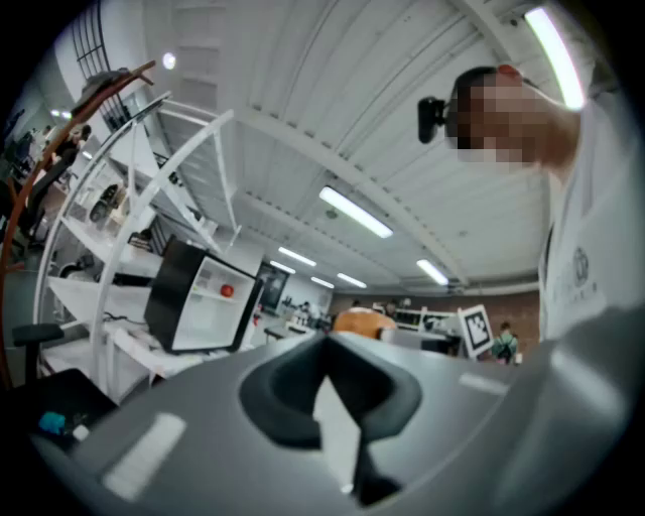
For this image, is the camera closer to the spot at (345, 238) or not, when compared with the fridge at (197, 302)?

nope

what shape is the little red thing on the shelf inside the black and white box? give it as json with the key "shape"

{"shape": "round"}

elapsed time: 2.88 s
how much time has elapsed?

2.88 seconds

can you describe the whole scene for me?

it's a fisheye view of a big indoor workspace with a white ribbed ceiling and long bright lights. there's a curved white shelf unit and an open black and white box on the left, and a person in a white top with a blurred face on the right. a grey surface with dark gripper parts fills the bottom of the view.

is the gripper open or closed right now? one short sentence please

the gripper's dark fingers look like they're closed together at the tips.

need distance the fridge at (197, 302) to the spot at (248, 216)
Round it. Answer in a sentence.

The Euclidean distance from the fridge at (197, 302) to the spot at (248, 216) measures 12 ft.

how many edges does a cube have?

12 edges

